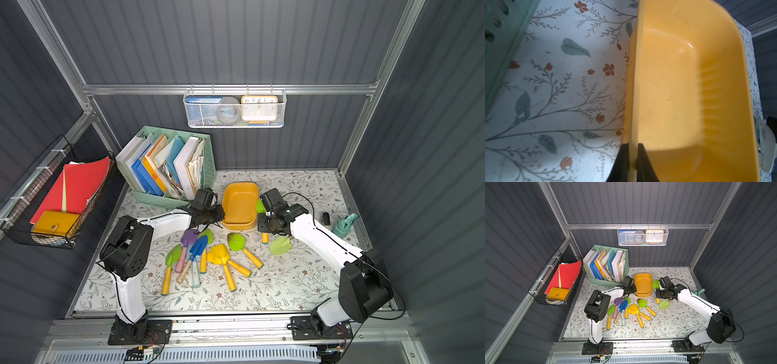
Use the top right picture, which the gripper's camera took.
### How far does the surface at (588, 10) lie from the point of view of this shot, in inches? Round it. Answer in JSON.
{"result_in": 5}

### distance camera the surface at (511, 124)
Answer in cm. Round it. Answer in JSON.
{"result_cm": 9}

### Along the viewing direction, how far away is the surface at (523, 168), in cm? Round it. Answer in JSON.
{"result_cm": 9}

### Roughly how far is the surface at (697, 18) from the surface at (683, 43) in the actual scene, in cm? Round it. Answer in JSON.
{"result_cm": 4}

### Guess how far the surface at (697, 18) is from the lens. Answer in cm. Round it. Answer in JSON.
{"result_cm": 16}

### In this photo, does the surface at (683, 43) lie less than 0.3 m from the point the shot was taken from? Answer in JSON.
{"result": true}

